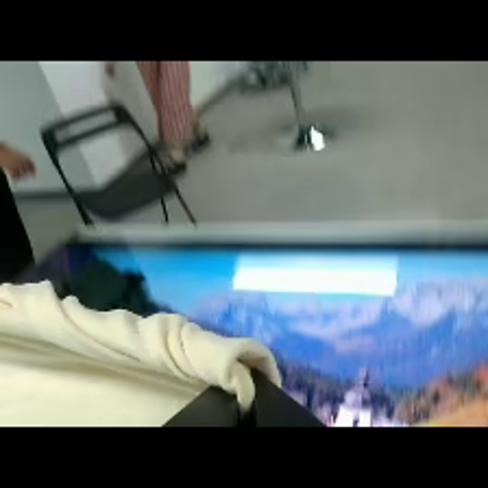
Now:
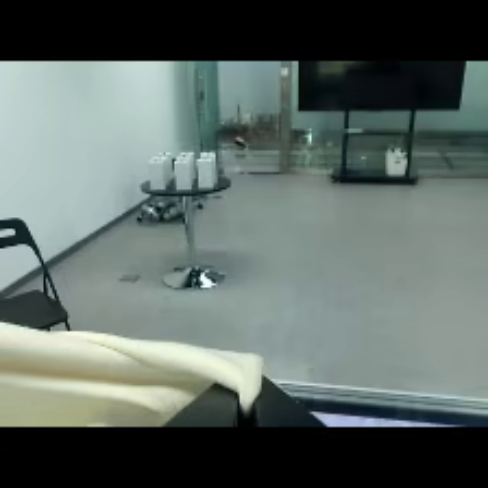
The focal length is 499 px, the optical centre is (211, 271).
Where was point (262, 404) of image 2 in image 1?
on the gripper
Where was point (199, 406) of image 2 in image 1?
on the gripper
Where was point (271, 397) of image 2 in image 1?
on the gripper
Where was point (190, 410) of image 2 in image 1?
on the gripper
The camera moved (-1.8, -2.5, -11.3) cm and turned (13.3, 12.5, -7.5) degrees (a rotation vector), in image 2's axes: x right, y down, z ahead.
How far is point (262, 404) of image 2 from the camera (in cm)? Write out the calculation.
Same point in image 1: it moves with the camera, so can't triangulate
Estimated depth ≈ 15.8 cm
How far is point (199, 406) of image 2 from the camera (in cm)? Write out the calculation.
Same point in image 1: it moves with the camera, so can't triangulate
Estimated depth ≈ 15.1 cm
